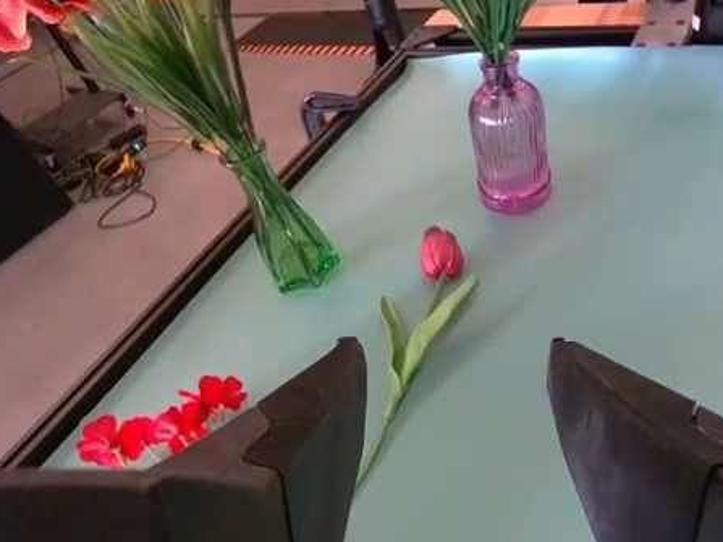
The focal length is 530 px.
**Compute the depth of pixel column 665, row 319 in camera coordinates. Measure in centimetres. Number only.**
34

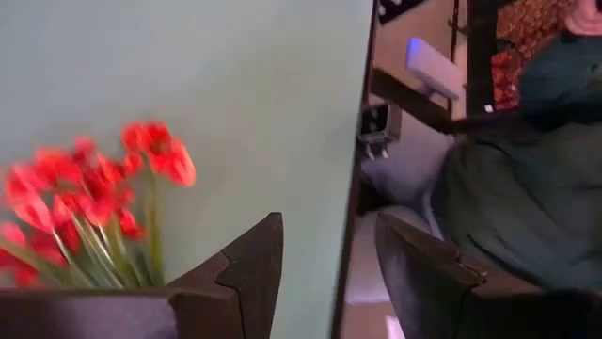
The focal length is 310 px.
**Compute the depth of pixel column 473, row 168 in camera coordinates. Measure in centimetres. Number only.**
60

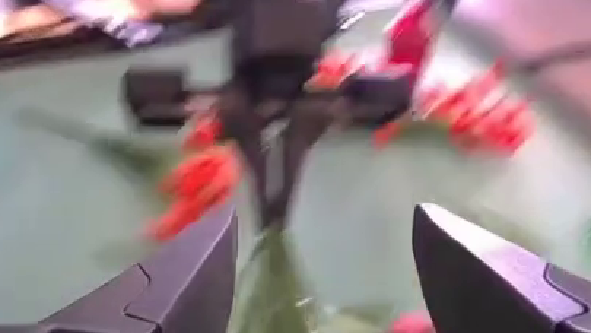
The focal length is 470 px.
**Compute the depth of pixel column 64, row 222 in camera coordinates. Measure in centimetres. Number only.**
49

